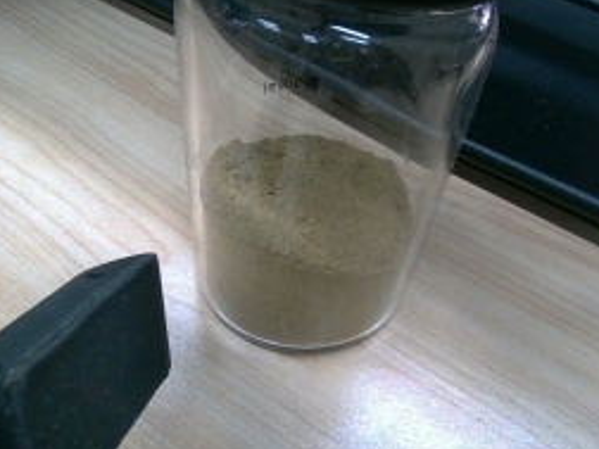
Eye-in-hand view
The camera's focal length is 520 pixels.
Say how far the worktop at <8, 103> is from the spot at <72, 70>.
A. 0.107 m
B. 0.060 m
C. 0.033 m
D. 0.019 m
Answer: D
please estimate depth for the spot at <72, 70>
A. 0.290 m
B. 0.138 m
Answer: B
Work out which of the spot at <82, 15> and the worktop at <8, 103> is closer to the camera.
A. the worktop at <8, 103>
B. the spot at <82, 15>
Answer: A
